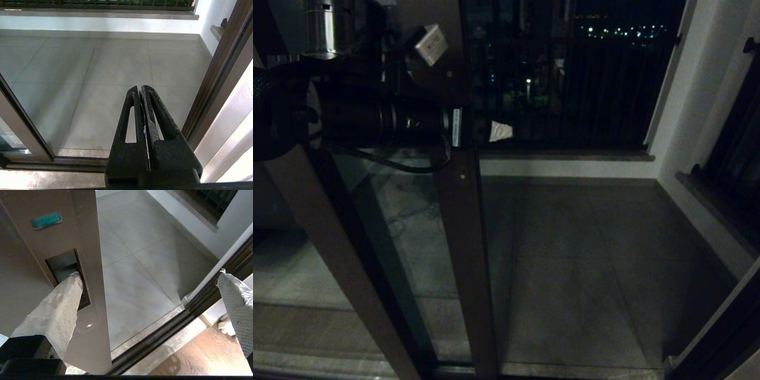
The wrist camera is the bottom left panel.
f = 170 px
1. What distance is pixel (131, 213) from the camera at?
That's 170 cm.
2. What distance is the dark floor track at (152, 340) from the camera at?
That's 109 cm.
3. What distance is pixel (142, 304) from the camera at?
That's 124 cm.
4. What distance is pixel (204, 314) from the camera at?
That's 112 cm.
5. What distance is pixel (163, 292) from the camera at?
That's 130 cm.
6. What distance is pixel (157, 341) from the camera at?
That's 108 cm.
